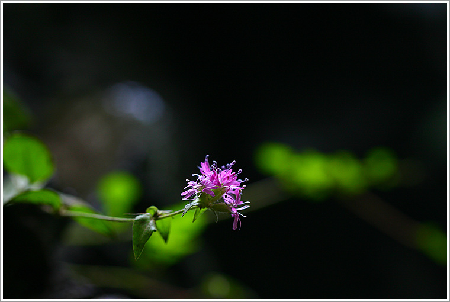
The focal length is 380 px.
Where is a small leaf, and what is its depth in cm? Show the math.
Position in the image: (39, 198)
Endpoints: (12, 198), (60, 199)
Size in the image = sqrt((60 - 12)**2 + (199 - 198)**2) = 48 px
Physical size ~ 2.2 cm
Depth = focal length * physical size / size in the image = 380 * 2.2 / 48 = 17.4 cm
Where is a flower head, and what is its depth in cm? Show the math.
Position in the image: (217, 190)
Endpoints: (192, 174), (247, 208)
Size in the image = sqrt((247 - 192)**2 + (208 - 174)**2) = 65 px
Physical size ~ 2.3 cm
Depth = focal length * physical size / size in the image = 380 * 2.3 / 65 = 13.4 cm
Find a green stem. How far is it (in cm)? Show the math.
Position in the image: (110, 217)
Endpoints: (59, 214), (195, 206)
Size in the image = sqrt((195 - 59)**2 + (214 - 206)**2) = 136 px
Physical size ~ 5.9 cm
Depth = focal length * physical size / size in the image = 380 * 5.9 / 136 = 16.5 cm
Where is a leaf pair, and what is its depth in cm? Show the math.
Position in the image: (148, 229)
Endpoints: (132, 250), (164, 211)
Size in the image = sqrt((164 - 132)**2 + (250 - 211)**2) = 50 px
Physical size ~ 1.8 cm
Depth = focal length * physical size / size in the image = 380 * 1.8 / 50 = 13.7 cm
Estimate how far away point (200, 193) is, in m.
0.137
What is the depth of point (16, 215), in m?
0.207
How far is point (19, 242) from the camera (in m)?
0.210
